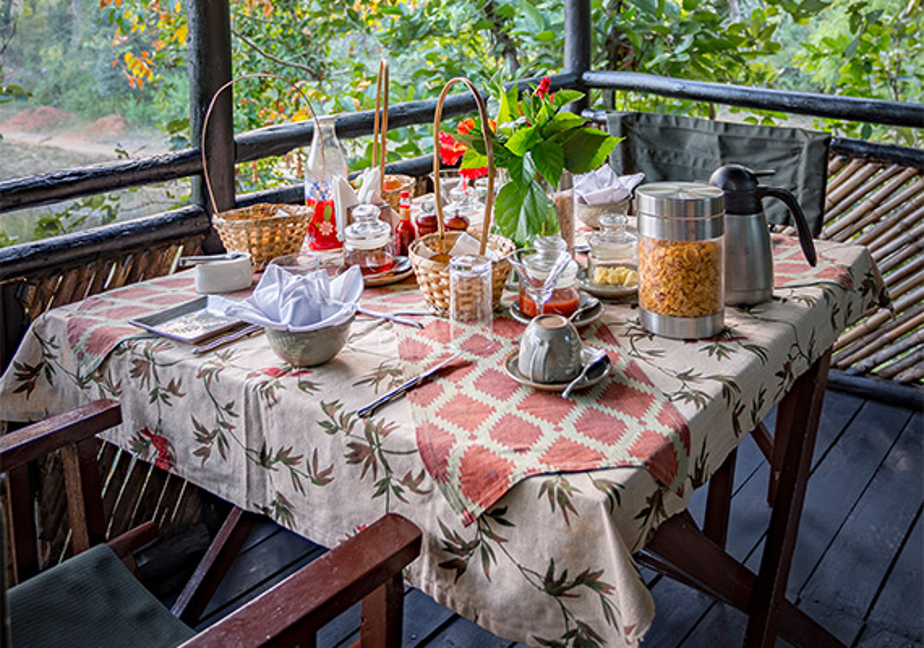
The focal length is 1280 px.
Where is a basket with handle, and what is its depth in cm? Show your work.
Position in the image: (444, 238)
Edges: (446, 313), (467, 80)
Apparent size = √((467 − 446)² + (313 − 80)²) = 234 px
Physical size ≈ 34.5 cm
Depth = focal length × physical size / apparent size = 1280 × 34.5 / 234 = 188.7 cm
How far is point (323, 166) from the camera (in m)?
2.149
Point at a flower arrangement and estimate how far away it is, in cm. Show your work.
Position in the image: (529, 154)
Edges: (495, 227), (566, 89)
Apparent size = √((566 − 495)² + (227 − 89)²) = 155 px
Physical size ≈ 23.7 cm
Depth = focal length × physical size / apparent size = 1280 × 23.7 / 155 = 195.7 cm
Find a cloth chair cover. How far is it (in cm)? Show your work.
Position in the image: (723, 148)
Edges: (610, 133), (825, 175)
Apparent size = √((825 − 610)² + (175 − 133)²) = 219 px
Physical size ≈ 48.9 cm
Depth = focal length × physical size / apparent size = 1280 × 48.9 / 219 = 285.8 cm
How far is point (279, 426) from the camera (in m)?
1.667
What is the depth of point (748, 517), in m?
2.519
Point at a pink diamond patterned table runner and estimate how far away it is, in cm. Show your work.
Position in the image: (532, 422)
Edges: (412, 405), (688, 438)
Apparent size = √((688 − 412)² + (438 − 405)²) = 278 px
Physical size ≈ 34.1 cm
Depth = focal length × physical size / apparent size = 1280 × 34.1 / 278 = 157.0 cm
